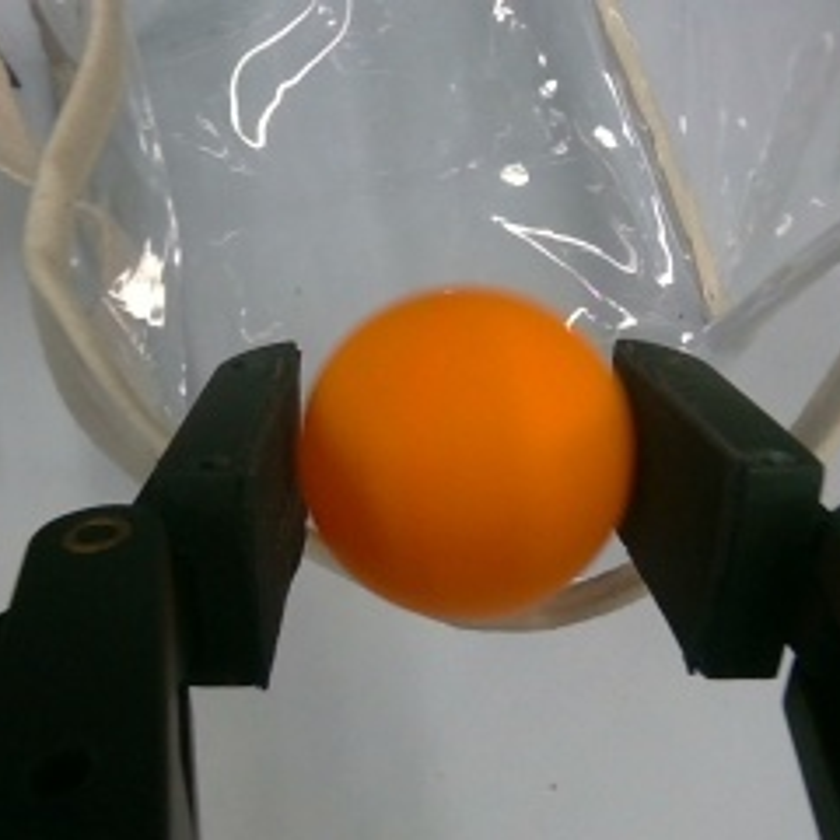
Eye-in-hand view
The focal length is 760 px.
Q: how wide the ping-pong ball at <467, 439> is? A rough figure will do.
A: 40 millimeters or so.
